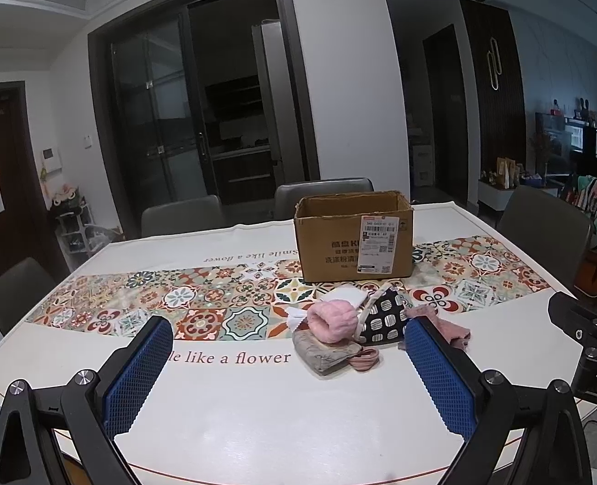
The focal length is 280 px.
how much farther is the surface at 435,436 compared to the surface at 460,395
A rough figure will do.
177 mm

how much farther is the surface at 207,231 compared to the surface at 489,349
A rough figure will do.
657 mm

how much farther is the surface at 306,99 compared to the white shipping label seen at 379,243
A rough figure will do.
985 mm

how much farther is the surface at 238,302 compared to the surface at 139,369
A rough figure will do.
481 mm

Based on this photo, what's the distance between the surface at 435,436 and the white shipping label seen at 379,243? A rough figure will do.
365 mm

If you measured straight from the surface at 139,369 to the surface at 489,349 with a ruler, what would you get? A rough figure will do.
452 mm

